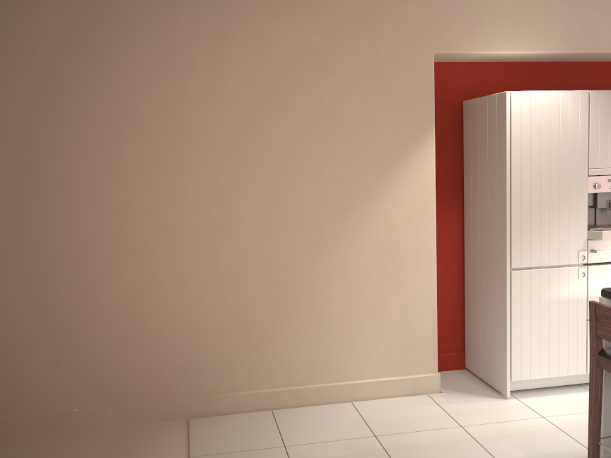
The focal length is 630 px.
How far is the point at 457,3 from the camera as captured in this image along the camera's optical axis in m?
4.64

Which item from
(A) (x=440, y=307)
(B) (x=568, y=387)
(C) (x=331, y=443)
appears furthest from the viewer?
(A) (x=440, y=307)

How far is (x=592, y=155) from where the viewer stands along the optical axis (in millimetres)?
4643

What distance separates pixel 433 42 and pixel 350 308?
2.07m

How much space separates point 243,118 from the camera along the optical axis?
4.43m

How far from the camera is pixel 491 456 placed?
386 centimetres

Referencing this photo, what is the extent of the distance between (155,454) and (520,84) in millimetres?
4023

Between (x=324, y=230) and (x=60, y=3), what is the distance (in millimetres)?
2378

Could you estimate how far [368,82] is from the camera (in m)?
4.57

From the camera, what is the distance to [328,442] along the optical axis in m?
4.09

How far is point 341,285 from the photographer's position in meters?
4.69

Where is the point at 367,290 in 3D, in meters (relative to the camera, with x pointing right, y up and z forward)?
(0.47, -0.46, 4.74)

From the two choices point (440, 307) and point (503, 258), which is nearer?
point (503, 258)

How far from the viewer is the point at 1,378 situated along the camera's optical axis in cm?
430

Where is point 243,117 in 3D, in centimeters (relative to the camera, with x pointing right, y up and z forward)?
(-44, 79, 443)

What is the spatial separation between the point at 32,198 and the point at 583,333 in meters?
4.10

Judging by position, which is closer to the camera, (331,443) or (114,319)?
(331,443)

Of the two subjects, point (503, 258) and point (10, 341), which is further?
point (503, 258)

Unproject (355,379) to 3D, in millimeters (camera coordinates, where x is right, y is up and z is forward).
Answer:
(378, -1146, 4791)

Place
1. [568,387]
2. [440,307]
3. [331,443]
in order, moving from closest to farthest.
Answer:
[331,443] → [568,387] → [440,307]

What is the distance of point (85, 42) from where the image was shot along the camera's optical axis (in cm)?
417

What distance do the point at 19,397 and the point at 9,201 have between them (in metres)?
1.36

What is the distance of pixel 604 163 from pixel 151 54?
11.1ft
